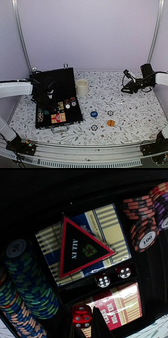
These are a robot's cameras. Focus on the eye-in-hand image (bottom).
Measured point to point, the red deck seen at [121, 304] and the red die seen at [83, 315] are 3in apart.
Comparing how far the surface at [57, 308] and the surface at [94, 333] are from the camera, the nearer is the surface at [94, 333].
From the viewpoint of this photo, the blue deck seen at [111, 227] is 5in away.
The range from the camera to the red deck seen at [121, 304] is 6in.
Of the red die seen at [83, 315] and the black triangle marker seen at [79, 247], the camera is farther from the black triangle marker.
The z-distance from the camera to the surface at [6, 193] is 3in.
